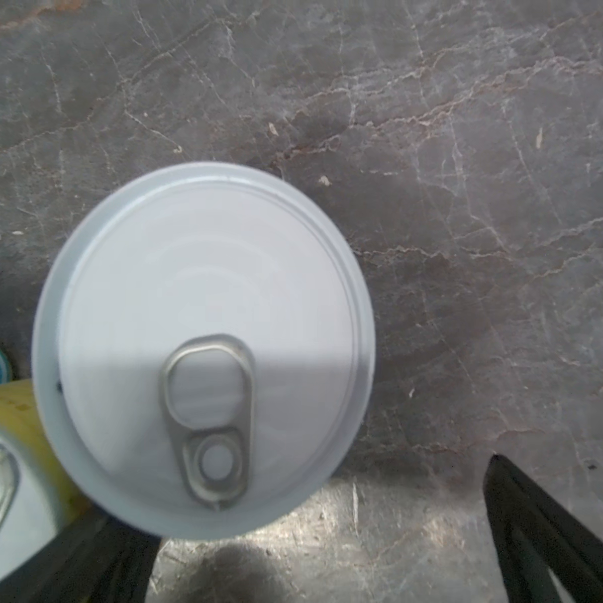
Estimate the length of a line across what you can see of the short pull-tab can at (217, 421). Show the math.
Real size ~ 1.9 cm
Endpoints: (167, 423), (252, 421)
Size in pixels = sqrt((252 - 167)**2 + (423 - 421)**2) = 85 px
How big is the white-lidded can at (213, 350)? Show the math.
Real size ~ 7.5 cm
Endpoints: (32, 350), (374, 350)
Size in pixels = 374 - 32 = 342 px
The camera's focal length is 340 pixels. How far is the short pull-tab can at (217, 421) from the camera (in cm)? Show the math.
Distance = focal length * real size / size in pixels = 340 * 1.9 / 85 = 7.6 cm
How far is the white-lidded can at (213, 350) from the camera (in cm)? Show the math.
Distance = focal length * real size / size in pixels = 340 * 7.5 / 342 = 7.5 cm
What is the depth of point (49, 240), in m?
0.14
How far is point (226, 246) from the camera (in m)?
0.07
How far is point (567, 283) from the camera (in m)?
0.13
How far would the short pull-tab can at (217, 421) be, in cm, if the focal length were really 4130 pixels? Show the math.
Distance = focal length * real size / size in pixels = 4130 * 1.9 / 85 = 92.3 cm
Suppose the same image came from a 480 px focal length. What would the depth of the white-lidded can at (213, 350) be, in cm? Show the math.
Distance = focal length * real size / size in pixels = 480 * 7.5 / 342 = 10.5 cm
